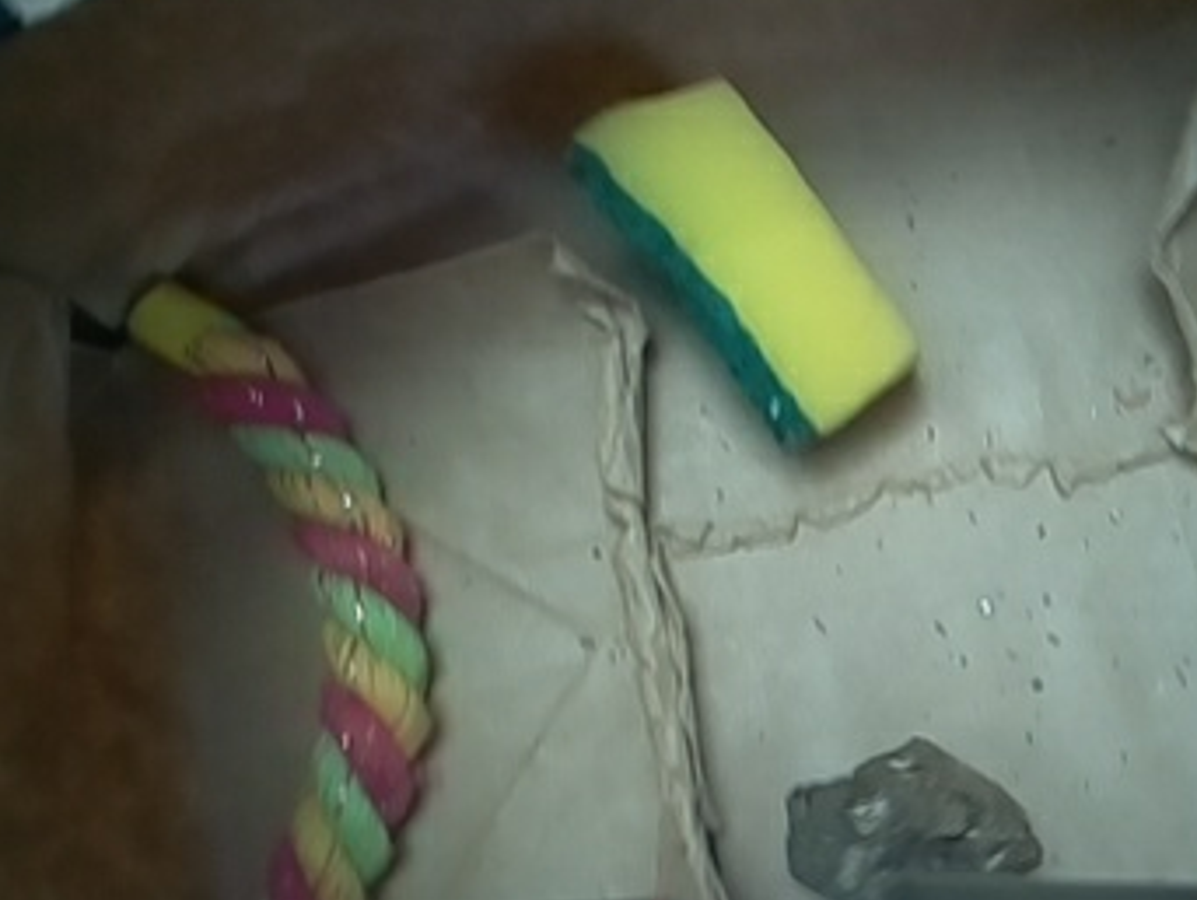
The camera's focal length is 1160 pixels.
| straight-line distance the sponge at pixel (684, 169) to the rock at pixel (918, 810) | 11.8 cm. |
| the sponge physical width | 2.8 cm. |
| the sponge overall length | 6.3 cm. |
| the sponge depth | 18.6 cm. |
